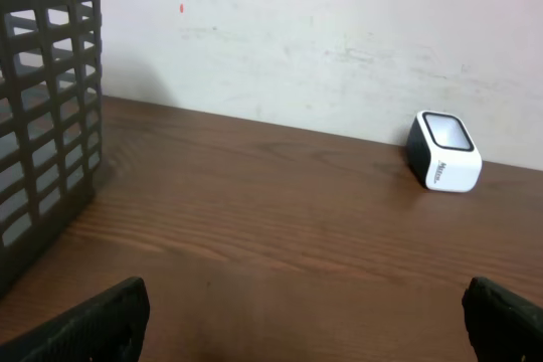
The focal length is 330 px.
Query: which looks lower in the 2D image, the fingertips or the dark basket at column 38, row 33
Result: the fingertips
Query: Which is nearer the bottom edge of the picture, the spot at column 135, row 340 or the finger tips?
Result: the spot at column 135, row 340
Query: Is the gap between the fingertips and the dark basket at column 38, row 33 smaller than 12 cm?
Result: no
